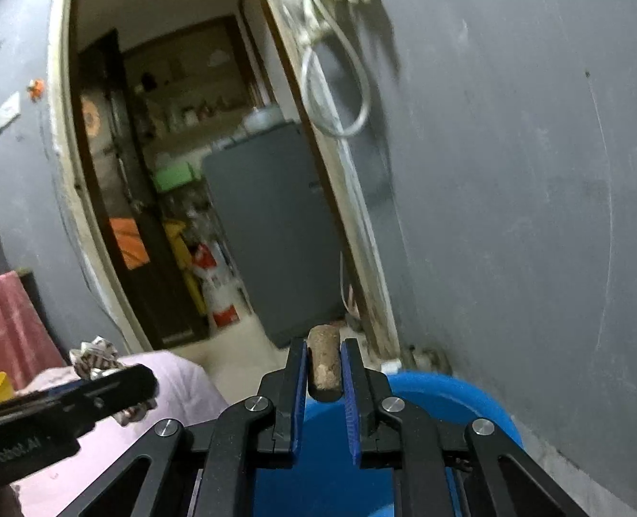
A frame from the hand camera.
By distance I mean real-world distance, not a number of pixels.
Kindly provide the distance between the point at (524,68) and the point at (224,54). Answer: Straight line: 2.064 m.
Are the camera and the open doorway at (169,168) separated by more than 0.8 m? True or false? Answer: True.
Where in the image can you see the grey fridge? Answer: (273,230)
